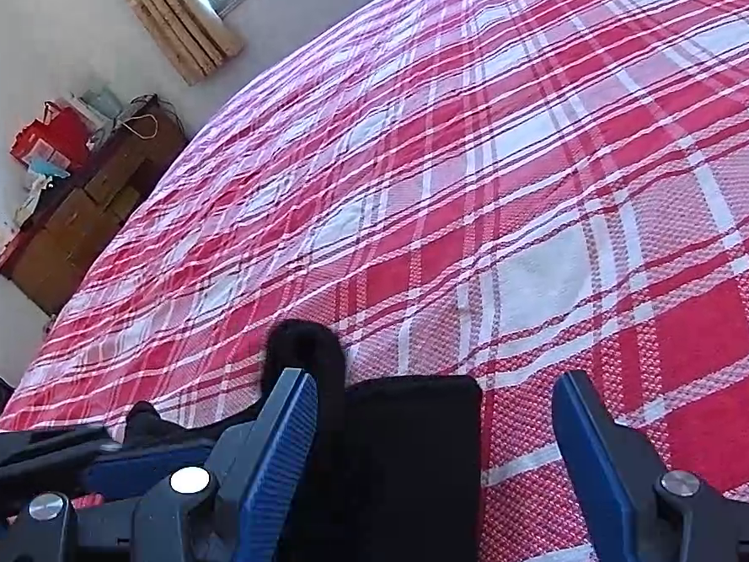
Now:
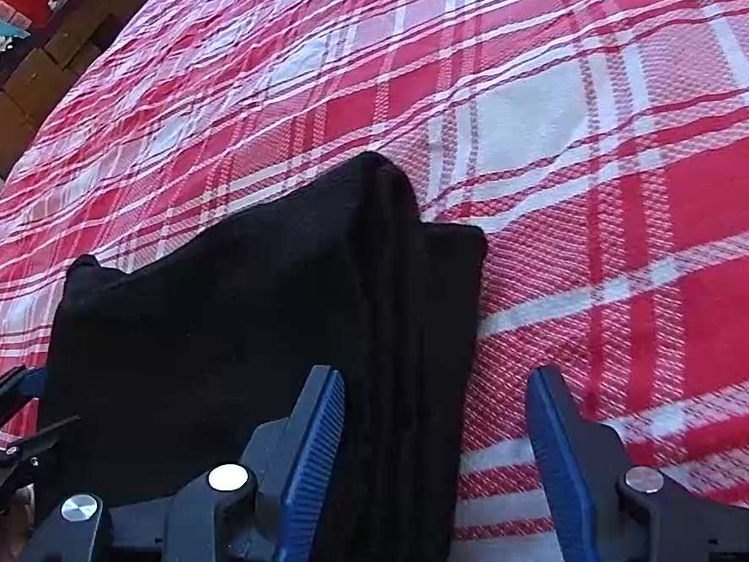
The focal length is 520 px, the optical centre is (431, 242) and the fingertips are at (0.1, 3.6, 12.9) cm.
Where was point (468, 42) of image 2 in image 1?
[488, 207]
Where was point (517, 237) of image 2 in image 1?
[536, 389]
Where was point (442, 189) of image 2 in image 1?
[471, 349]
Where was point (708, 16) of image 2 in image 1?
[693, 164]
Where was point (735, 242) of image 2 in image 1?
[713, 378]
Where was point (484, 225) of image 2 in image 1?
[505, 379]
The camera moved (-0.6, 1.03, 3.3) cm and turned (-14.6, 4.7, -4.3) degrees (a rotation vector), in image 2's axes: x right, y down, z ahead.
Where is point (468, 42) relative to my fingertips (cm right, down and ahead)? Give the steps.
Match in image 1: (488, 207)
Lens distortion: too large to triangulate
Depth ~ 26.0 cm
Right of the camera ~ 1.9 cm
Down from the camera ~ -10.6 cm
From the fingertips = (right, down, depth) - fingertips = (1.9, -10.6, 26.0) - (0.1, 3.6, 12.9) = (1.8, -14.2, 13.1) cm
Would closing now pinch that exact spot? no
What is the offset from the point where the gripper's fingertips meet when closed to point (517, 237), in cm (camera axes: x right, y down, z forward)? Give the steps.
Match in image 1: (536, 389)
Lens distortion: too large to triangulate
Depth ~ 16.2 cm
Right of the camera = (x - centre x) * depth / focal length = (517 - 431) * 16.2 / 520 = 2.7 cm
Down from the camera = (y - centre y) * depth / focal length = (237 - 242) * 16.2 / 520 = -0.2 cm
From the fingertips = (right, down, depth) - fingertips = (2.7, -0.2, 16.2) - (0.1, 3.6, 12.9) = (2.6, -3.8, 3.3) cm
Would closing now pinch that exact spot? no
